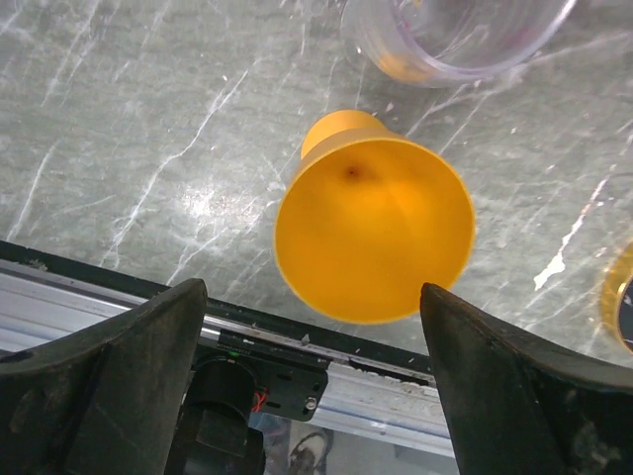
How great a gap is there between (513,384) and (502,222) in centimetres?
28.3

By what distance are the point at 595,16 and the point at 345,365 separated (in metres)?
0.355

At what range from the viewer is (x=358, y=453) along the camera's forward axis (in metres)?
0.441

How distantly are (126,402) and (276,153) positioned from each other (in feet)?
0.806

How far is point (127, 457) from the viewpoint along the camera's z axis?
0.299 ft

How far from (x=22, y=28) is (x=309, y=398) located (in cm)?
39.4

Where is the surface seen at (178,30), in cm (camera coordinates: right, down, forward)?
(-9.8, -15.1, 27.5)

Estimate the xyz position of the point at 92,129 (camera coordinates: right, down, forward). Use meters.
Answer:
(-0.176, -0.088, 0.303)

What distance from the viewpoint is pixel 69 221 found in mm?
335

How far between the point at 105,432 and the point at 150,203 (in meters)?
0.274

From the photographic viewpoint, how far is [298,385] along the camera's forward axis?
393mm

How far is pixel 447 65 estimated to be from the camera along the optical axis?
12.5cm

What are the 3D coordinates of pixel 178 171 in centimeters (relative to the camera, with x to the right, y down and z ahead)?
(-11.2, -5.6, 31.7)

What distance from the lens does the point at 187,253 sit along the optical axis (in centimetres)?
34.7

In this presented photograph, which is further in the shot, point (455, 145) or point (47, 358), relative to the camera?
point (455, 145)

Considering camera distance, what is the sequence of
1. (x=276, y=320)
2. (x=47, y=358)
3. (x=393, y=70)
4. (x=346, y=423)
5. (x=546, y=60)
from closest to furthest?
(x=47, y=358) → (x=393, y=70) → (x=546, y=60) → (x=276, y=320) → (x=346, y=423)

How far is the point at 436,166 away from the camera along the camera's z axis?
15.9cm

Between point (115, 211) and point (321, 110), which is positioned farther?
point (115, 211)

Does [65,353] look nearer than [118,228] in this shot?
Yes

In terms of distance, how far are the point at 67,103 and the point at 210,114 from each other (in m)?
0.110

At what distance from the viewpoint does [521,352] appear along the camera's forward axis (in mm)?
80

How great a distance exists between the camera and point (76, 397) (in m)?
0.073

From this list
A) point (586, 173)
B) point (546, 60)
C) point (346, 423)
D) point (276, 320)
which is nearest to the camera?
point (546, 60)
